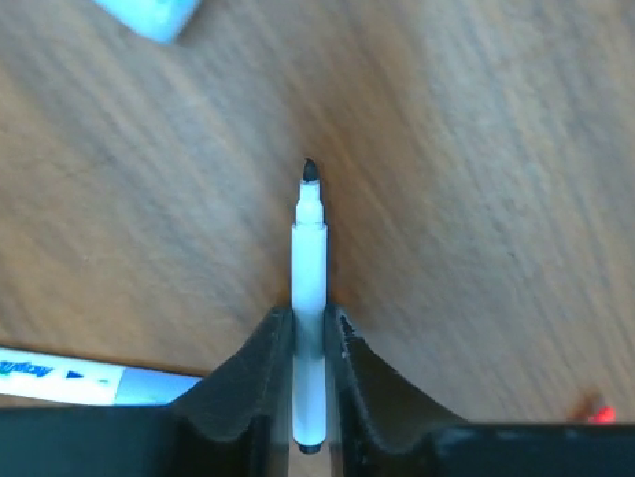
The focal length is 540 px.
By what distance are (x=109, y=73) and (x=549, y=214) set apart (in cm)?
11.5

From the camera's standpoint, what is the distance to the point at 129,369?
15.8 cm

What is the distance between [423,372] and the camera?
0.156 metres

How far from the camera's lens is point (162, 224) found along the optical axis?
14.4 cm

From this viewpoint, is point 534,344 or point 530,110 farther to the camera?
point 534,344

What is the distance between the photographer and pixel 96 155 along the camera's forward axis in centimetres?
13.8

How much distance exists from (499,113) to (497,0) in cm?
2.5

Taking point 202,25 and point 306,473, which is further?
point 306,473

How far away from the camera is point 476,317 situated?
0.149m

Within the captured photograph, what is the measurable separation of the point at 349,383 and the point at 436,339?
6.8 cm

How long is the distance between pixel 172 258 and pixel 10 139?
0.167 ft

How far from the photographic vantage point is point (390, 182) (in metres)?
0.137

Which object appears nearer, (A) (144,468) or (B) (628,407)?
(A) (144,468)

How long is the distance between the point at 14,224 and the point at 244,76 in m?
0.076

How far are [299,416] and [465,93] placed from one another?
9.6 centimetres

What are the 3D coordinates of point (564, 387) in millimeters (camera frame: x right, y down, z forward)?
(72, 43, 156)

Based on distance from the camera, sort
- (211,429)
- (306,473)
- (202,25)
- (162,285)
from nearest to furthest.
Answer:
1. (211,429)
2. (202,25)
3. (162,285)
4. (306,473)

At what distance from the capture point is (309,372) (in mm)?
146

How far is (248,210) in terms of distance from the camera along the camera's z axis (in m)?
0.141

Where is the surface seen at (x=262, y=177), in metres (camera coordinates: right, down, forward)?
(-0.014, -0.015, 0.138)

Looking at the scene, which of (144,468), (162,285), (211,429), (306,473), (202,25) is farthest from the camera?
(306,473)

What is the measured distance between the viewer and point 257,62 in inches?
5.04

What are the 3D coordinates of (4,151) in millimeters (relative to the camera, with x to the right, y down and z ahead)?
(-81, -23, 139)
